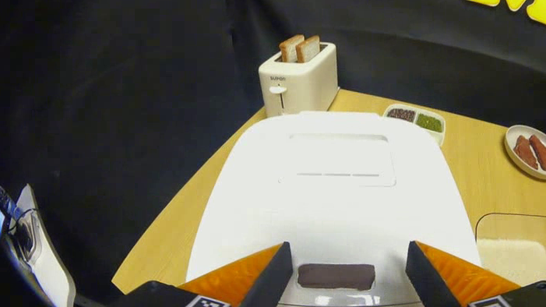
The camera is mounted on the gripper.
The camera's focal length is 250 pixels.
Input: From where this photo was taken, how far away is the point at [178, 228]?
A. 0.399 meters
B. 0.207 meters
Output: A
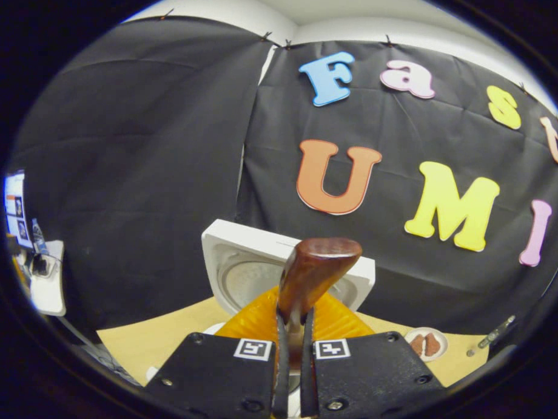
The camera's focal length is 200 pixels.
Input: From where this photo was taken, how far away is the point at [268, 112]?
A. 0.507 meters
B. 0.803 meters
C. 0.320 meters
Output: B
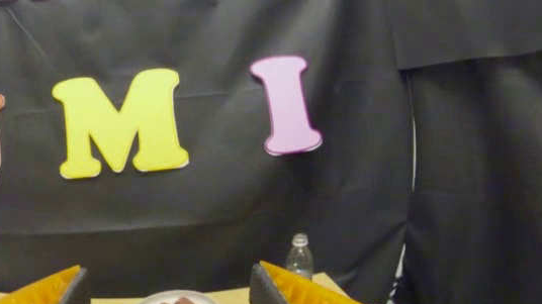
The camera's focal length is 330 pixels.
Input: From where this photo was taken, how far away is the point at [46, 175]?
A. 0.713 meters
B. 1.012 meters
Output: A
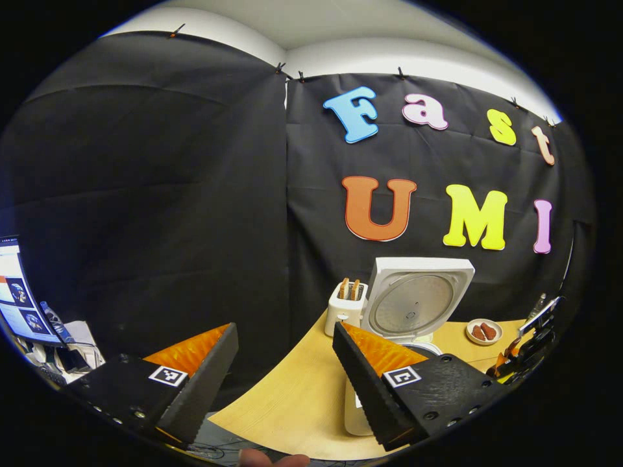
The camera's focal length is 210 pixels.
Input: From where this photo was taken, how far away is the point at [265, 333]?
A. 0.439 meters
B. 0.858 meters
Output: B
